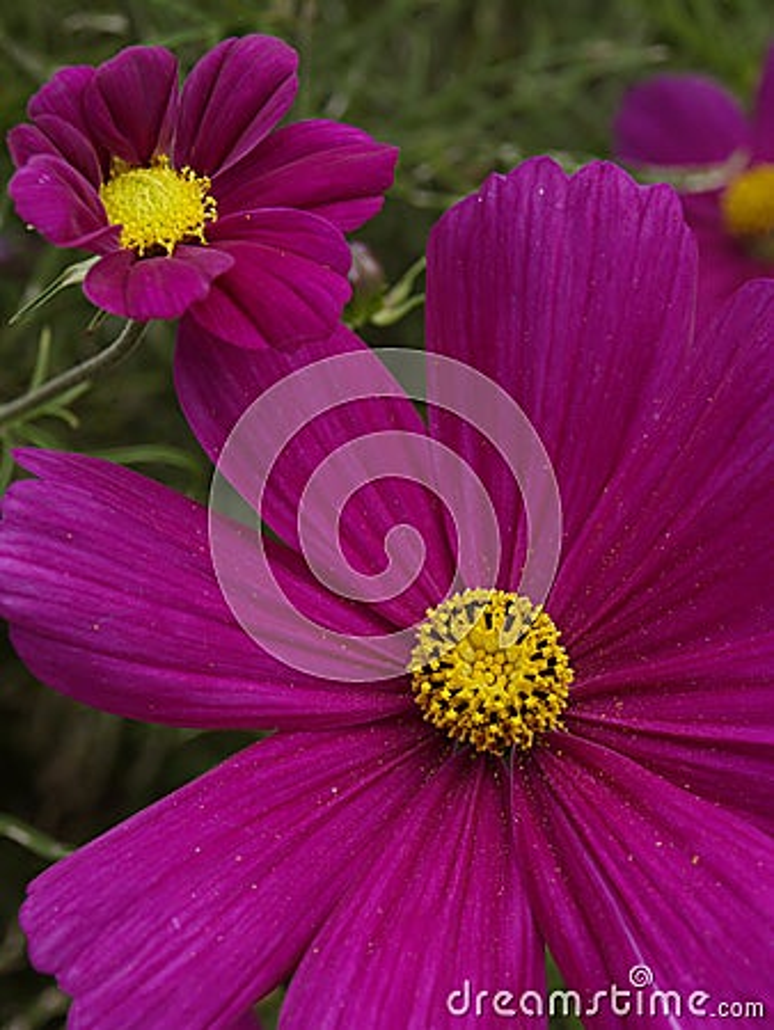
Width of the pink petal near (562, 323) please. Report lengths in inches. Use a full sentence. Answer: Width-wise, the pink petal near (562, 323) comes in at 0.9 in.
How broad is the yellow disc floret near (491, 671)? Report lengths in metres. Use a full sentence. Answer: The breadth of the yellow disc floret near (491, 671) is about 0.014 m.
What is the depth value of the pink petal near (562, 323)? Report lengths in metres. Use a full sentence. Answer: The pink petal near (562, 323) lies at roughly 0.223 m from the camera.
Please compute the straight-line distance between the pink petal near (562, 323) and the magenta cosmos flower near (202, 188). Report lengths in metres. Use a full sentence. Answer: distance from the pink petal near (562, 323) to the magenta cosmos flower near (202, 188) is roughly 0.034 m
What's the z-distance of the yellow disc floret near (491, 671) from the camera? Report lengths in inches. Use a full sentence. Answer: Relative to the camera, the yellow disc floret near (491, 671) sits at a depth of 8.7 in.
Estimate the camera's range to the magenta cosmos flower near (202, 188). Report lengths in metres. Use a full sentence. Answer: The estimated depth of the magenta cosmos flower near (202, 188) from the camera is 0.217 m.
